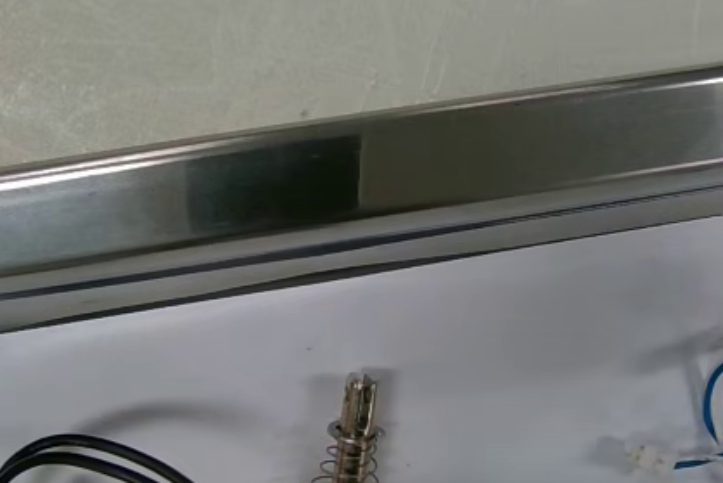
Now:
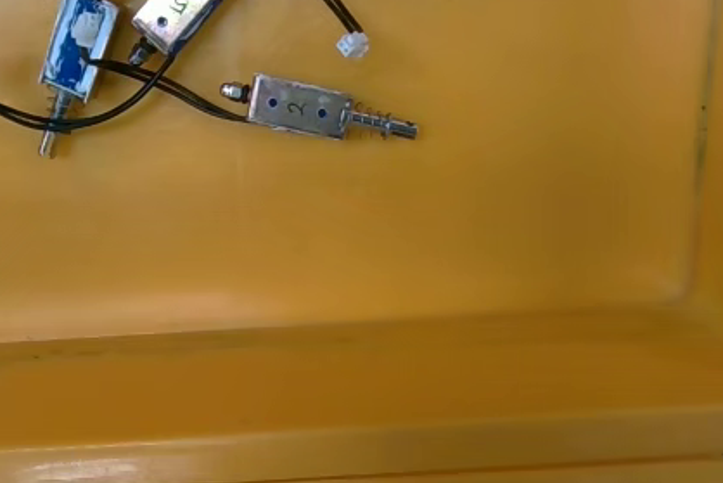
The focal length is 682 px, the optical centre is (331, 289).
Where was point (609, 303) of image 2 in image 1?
out of view
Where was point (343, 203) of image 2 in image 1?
out of view
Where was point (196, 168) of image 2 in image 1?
out of view
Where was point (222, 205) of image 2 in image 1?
out of view
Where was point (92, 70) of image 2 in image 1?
out of view
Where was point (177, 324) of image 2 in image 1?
out of view
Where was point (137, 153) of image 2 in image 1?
out of view
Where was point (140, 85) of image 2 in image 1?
out of view
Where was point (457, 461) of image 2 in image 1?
out of view
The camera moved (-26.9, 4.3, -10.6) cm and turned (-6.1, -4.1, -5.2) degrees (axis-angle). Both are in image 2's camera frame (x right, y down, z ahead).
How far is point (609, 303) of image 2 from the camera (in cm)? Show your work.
Same point in image 1: out of view, so can't triangulate
Estimated depth ~ 23.7 cm
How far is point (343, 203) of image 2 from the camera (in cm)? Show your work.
Same point in image 1: out of view, so can't triangulate
Estimated depth ~ 22.7 cm
